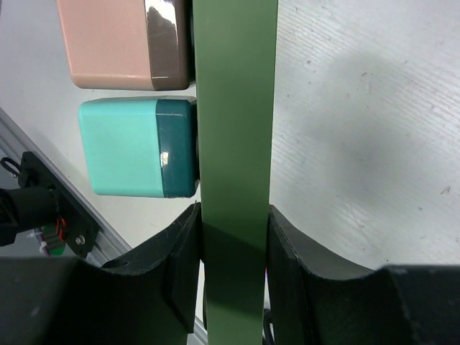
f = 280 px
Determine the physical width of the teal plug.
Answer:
4.5 centimeters
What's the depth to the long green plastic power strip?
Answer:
9.1 centimeters
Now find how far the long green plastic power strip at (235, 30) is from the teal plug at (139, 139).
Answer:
5.2 centimeters
